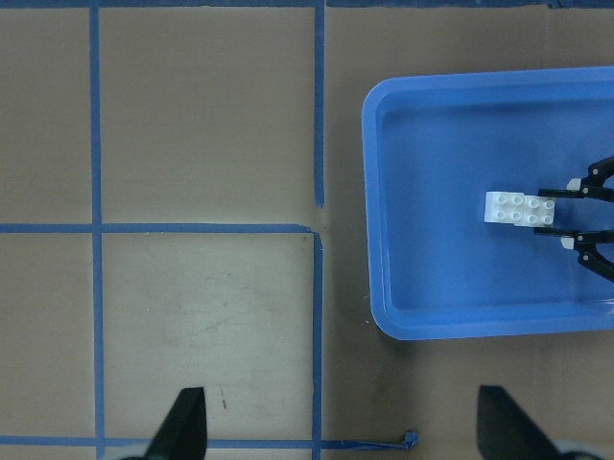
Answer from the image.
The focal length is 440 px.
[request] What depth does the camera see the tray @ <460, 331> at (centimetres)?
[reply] 45.5 cm
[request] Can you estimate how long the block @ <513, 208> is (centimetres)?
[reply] 7.0 cm
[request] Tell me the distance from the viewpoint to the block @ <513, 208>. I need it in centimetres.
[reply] 45.7 cm
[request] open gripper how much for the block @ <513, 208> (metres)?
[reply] 0.033 m
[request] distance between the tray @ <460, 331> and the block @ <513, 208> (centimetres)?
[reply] 13.7 cm
